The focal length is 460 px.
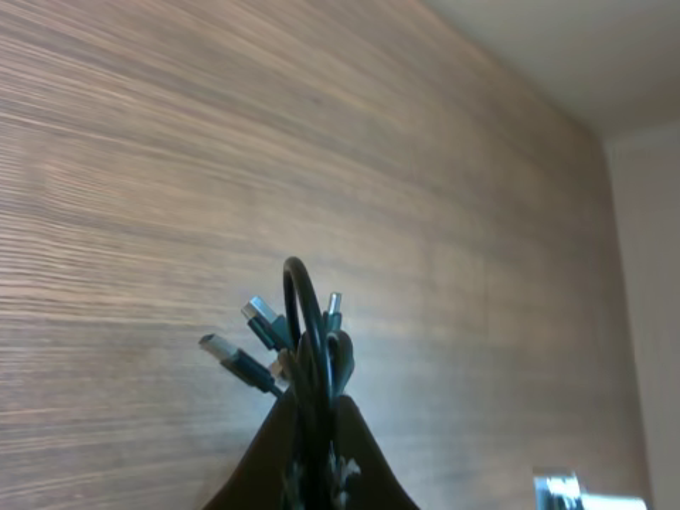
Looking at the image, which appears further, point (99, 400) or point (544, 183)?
point (544, 183)

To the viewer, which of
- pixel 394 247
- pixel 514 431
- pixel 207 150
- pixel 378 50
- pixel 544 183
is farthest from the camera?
pixel 544 183

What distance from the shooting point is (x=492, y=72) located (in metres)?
0.617

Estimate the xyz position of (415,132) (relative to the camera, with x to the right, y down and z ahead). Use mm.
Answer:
(78, -126, 478)

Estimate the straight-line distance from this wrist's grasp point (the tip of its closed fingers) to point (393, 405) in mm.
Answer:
316

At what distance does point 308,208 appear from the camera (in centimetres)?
36.2

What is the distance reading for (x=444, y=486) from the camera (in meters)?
0.421

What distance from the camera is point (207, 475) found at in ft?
0.899

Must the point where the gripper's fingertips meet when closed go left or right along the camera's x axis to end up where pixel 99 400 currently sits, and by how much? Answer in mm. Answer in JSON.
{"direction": "left", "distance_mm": 124}

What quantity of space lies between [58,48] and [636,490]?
920 millimetres

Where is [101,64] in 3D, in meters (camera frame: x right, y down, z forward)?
(-0.144, -0.115, 0.269)

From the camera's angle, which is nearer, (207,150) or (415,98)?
(207,150)

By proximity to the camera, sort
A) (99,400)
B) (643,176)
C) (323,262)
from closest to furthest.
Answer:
(99,400) < (323,262) < (643,176)

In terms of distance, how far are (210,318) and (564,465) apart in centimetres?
51.6

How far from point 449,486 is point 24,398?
0.360 meters

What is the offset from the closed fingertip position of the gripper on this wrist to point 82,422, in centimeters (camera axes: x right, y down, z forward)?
(-13.0, 5.4, 13.8)

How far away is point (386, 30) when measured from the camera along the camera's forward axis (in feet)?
1.549

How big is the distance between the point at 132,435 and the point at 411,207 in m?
0.312

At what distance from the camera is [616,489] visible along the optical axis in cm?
68.0

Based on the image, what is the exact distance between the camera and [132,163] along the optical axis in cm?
27.3

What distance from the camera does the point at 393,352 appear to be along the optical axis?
1.321 ft

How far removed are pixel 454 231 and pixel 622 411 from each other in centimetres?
48.9

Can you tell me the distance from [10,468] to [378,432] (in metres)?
0.256

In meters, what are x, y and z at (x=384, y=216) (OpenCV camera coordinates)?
(0.040, -0.036, 0.424)

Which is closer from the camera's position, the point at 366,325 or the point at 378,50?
the point at 366,325

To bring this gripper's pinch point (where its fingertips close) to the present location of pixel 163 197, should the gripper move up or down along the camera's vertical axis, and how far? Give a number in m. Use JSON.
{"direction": "up", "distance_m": 0.070}

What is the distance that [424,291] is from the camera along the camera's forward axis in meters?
0.446
